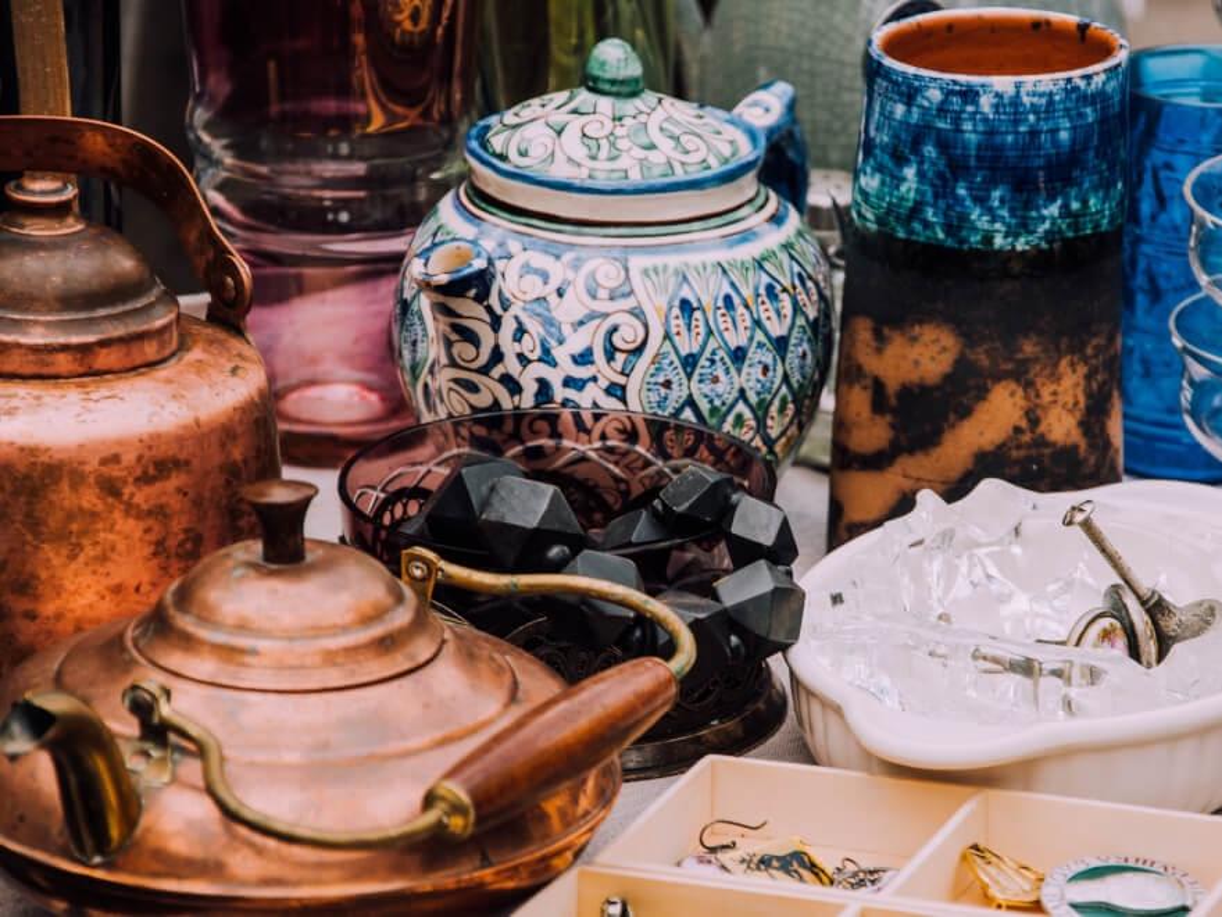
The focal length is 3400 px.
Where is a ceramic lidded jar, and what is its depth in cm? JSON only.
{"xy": [621, 266], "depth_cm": 122.5}
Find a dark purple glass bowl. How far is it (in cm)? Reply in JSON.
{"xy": [597, 498], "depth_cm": 121.8}
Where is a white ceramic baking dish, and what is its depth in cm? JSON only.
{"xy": [1104, 745], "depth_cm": 106.8}
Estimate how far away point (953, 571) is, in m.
1.182
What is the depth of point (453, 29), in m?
1.394
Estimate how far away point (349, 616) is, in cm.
100.1
